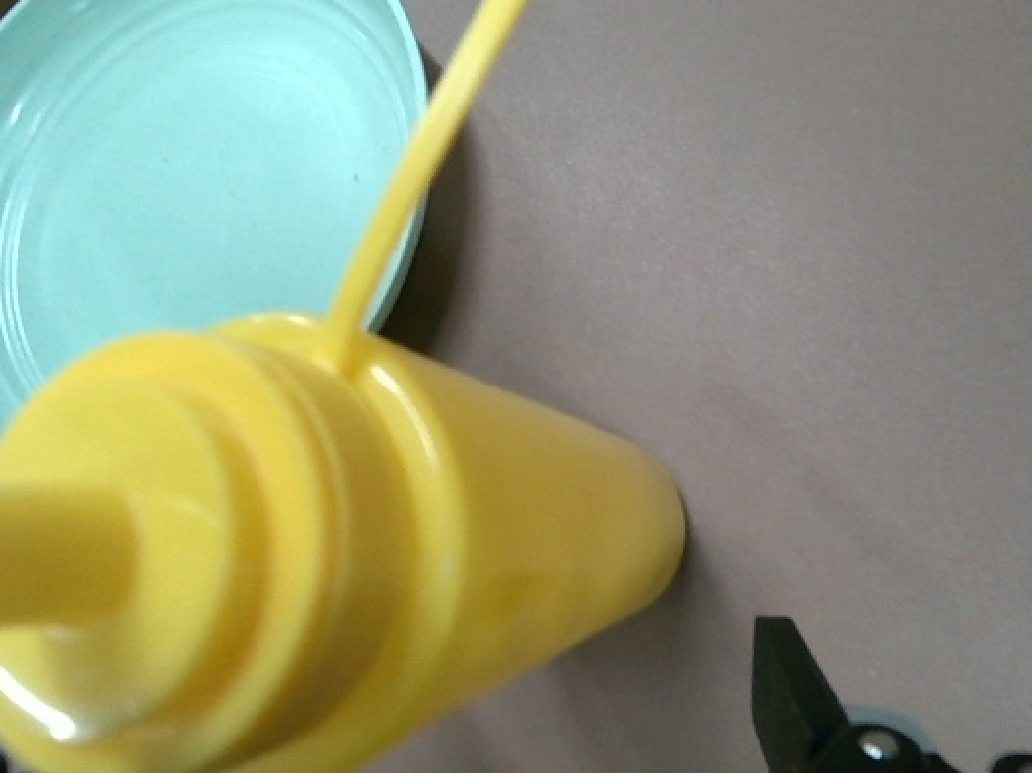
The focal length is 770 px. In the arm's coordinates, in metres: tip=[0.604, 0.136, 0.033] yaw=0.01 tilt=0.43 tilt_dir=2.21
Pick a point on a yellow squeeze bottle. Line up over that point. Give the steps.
Yellow squeeze bottle: at (269, 539)
Spot straight below the gripper: (581, 616)
Gap right in the image ≈ 0.017 m, ignoring height (the point only appears left of the landing spot because of the viewpoint)
Gap up in the image ≈ 0.021 m
Image right, in the arm's axes = (cos(yaw), sin(yaw)) = (cos(0.01), sin(0.01)) = (1.000, 0.010)
Image up, in the arm's axes = (-sin(yaw), cos(yaw)) = (-0.010, 1.000)
Move = gap right · image right + gap up · image up = 0.017 · (1.000, 0.010) + 0.021 · (-0.010, 1.000) = (0.017, 0.021) m
New position = tip + move = (0.604, 0.136) + (0.017, 0.021) = (0.621, 0.157) m
Length of the move = √(0.017² + 0.021²) = 0.027 m
Lined up before the move (within 0.02 m)? 0.027 ≥ 0.02, so no
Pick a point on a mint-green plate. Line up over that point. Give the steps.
Mint-green plate: at (184, 121)
Spot straight below the gripper: (581, 616)
Gap right in the image ≈ -0.140 m
Gap up in the image ≈ 0.162 m
Image right, in the arm's axes = (cos(yaw), sin(yaw)) = (cos(0.01), sin(0.01)) = (1.000, 0.010)
Image up, in the arm's axes = (-sin(yaw), cos(yaw)) = (-0.010, 1.000)
Move = gap right · image right + gap up · image up = -0.140 · (1.000, 0.010) + 0.162 · (-0.010, 1.000) = (-0.142, 0.161) m
New position = tip + move = (0.604, 0.136) + (-0.142, 0.161) = (0.462, 0.297) m
Length of the move = √((-0.142)² + 0.161²) = 0.215 m
Lined up before the move (within 0.02 m)? 0.215 ≥ 0.02, so no
